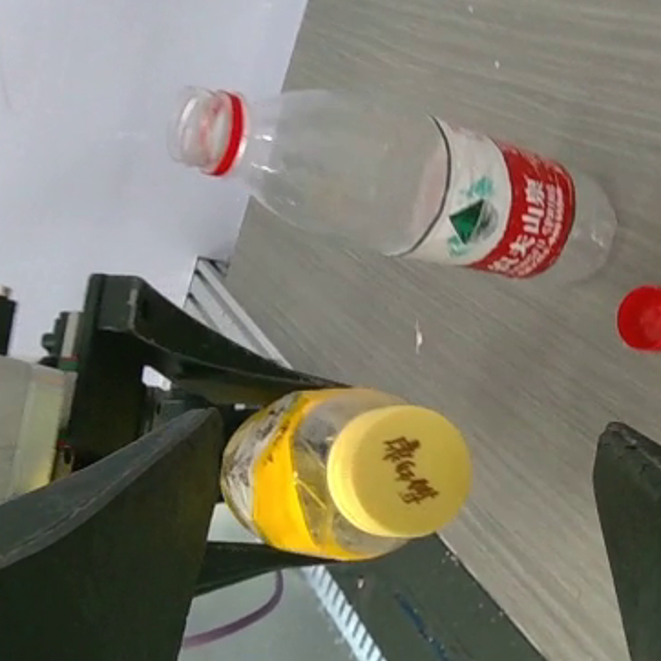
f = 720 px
Hooking the red cap near (x=652, y=314) and towing it rightward across the picture would take it which way, away from the centre or toward the centre?
[A] toward the centre
[B] away from the centre
Answer: [B] away from the centre
Which side edge of the image does the red cap near (x=652, y=314) manage to be nearer to than the yellow cap near (x=400, y=461), right or left?
[A] left
[B] right
Answer: [B] right
If the red cap near (x=652, y=314) were put where the yellow cap near (x=400, y=461) is and the yellow cap near (x=400, y=461) where the red cap near (x=652, y=314) is, would the yellow cap near (x=400, y=461) be moving away from the camera?
[A] no
[B] yes
Answer: [B] yes
